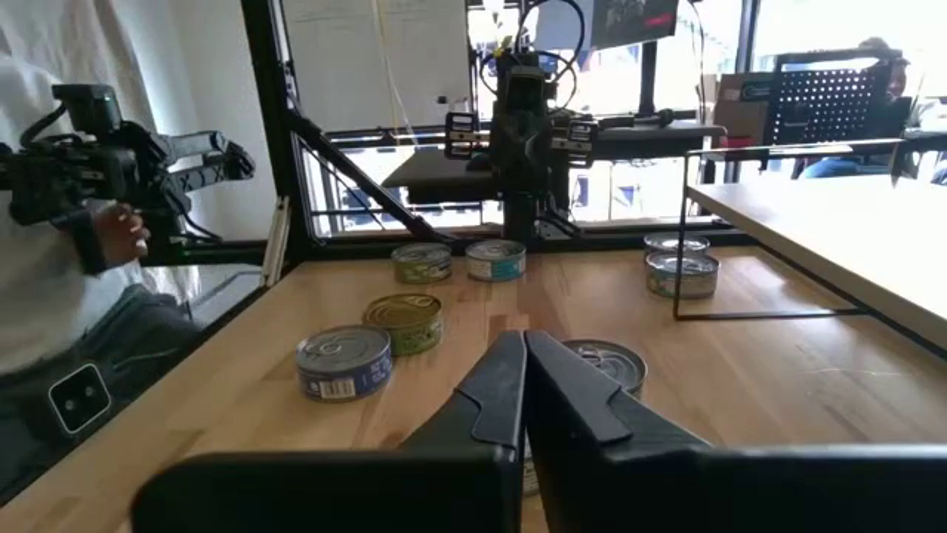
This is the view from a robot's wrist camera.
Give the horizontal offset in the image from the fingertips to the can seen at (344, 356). 134 millimeters left
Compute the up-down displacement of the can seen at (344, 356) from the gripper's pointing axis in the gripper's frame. 166 millimeters down
